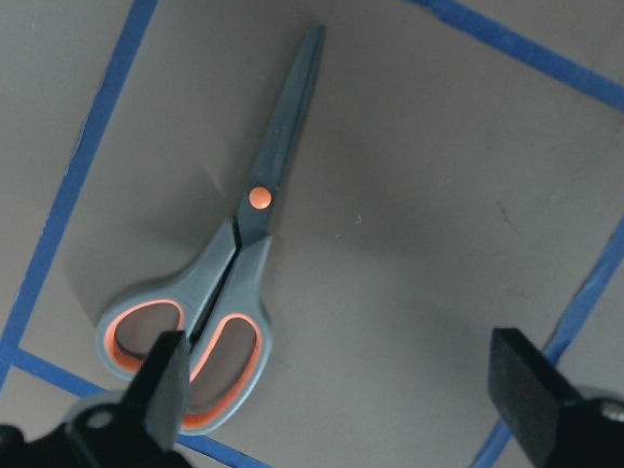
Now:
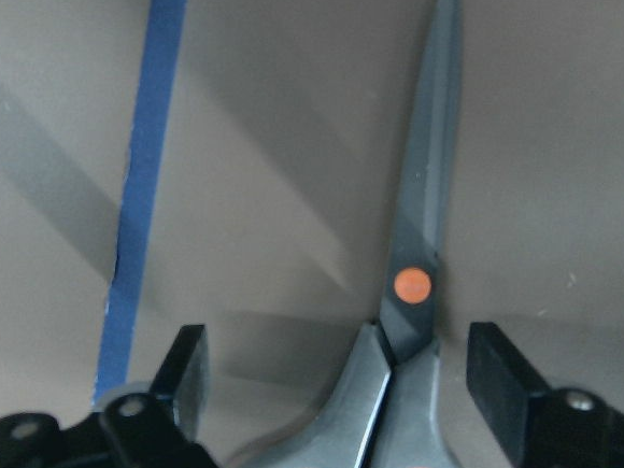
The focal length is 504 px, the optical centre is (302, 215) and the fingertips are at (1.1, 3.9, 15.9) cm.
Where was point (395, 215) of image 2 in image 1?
[258, 153]
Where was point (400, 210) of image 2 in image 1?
[262, 150]
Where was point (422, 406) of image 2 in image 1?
[251, 274]
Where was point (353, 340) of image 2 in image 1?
[218, 225]
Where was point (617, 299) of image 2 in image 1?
[382, 237]
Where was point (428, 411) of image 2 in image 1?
[254, 278]
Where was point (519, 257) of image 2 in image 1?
[330, 198]
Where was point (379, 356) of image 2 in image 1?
[231, 238]
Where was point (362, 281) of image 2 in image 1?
[232, 190]
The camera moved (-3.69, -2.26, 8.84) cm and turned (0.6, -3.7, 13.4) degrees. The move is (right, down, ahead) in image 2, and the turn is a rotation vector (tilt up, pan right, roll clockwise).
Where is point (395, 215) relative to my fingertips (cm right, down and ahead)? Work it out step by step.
In image 1: (258, 153)
Lens distortion: small
With the camera's turn undone = (258, 153) rotated by (-0.6, 3.7, -13.4) degrees = (278, 167)
Disparity in x = 278 - 395 = -117 px
Pixels from centre = 278 - 302 = -24 px
Depth = (focal length · move right - pixels from centre · move ahead) / disparity = (504 · (-3.69) - (-24) · 8.84) / (-117) = (-1859.76 - (-212.16)) / (-117) = -1647.6 / (-117) = 14.1 cm
Right of the camera = (x - centre x) · depth / focal length = (395 - 302) · 14.1 / 504 = 2.6 cm
Down from the camera = (y - centre y) · depth / focal length = (215 - 215) · 14.1 / 504 = 0.0 cm
From the fingertips = (right, down, depth) - fingertips = (2.6, 0.0, 14.1) - (1.1, 3.9, 15.9) = (1.5, -3.9, -1.8) cm
Between the fingers? no
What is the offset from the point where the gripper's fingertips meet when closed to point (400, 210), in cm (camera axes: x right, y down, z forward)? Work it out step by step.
In image 1: (262, 150)
Lens distortion: small
With the camera's turn undone = (262, 150) rotated by (-0.6, 3.7, -13.4) degrees = (281, 163)
Disparity in x = 281 - 400 = -119 px
Pixels from centre = 281 - 302 = -21 px
Depth = (focal length · move right - pixels from centre · move ahead) / disparity = (504 · (-3.69) - (-21) · 8.84) / (-119) = (-1859.76 - (-185.64)) / (-119) = -1674.12 / (-119) = 14.1 cm
Right of the camera = (x - centre x) · depth / focal length = (400 - 302) · 14.1 / 504 = 2.7 cm
Down from the camera = (y - centre y) · depth / focal length = (210 - 215) · 14.1 / 504 = -0.1 cm
From the fingertips = (right, down, depth) - fingertips = (2.7, -0.1, 14.1) - (1.1, 3.9, 15.9) = (1.6, -4.0, -1.8) cm
Between the fingers? no
